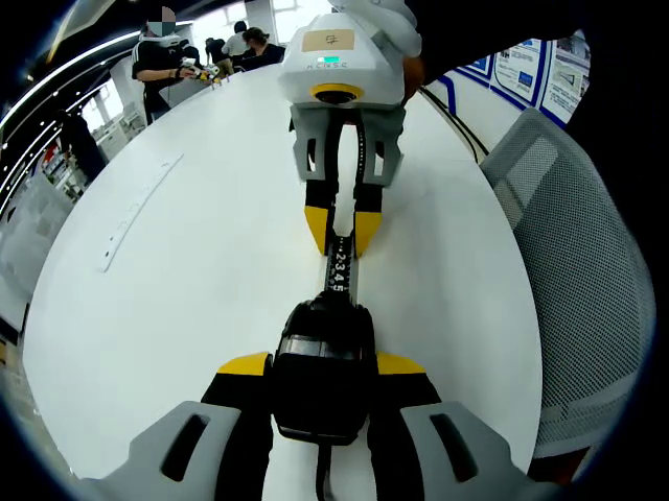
Depth ordering question: the surface at column 171, row 216 in front of the surface at column 433, row 132 relative to the camera? Return JSON.
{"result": true}

Depth reading at the surface at column 304, row 347? Report lengths in cm. Return JSON.
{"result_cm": 7.9}

Distance from camera: which is greater, the surface at column 221, row 231 or the surface at column 397, row 124? Return JSON.
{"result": "surface at column 221, row 231"}

Tell me how far into the scene the surface at column 471, row 406 sits, measured from the camera. Report lengths in cm. Return JSON.
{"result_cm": 12.4}

Depth estimate for the surface at column 381, row 183, please. Report lengths in cm. Return JSON.
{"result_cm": 16.0}

